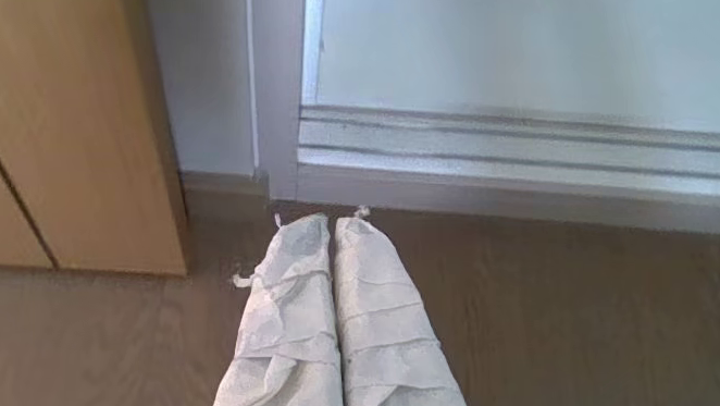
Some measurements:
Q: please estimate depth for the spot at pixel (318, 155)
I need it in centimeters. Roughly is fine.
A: 88 centimeters.
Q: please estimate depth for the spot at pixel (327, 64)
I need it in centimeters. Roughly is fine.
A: 95 centimeters.
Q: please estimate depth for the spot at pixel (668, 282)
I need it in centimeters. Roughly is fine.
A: 91 centimeters.
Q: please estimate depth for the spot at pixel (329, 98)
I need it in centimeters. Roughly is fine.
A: 92 centimeters.
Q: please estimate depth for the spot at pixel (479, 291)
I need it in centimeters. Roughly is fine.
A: 87 centimeters.
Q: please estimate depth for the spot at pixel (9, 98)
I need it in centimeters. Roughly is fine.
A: 55 centimeters.
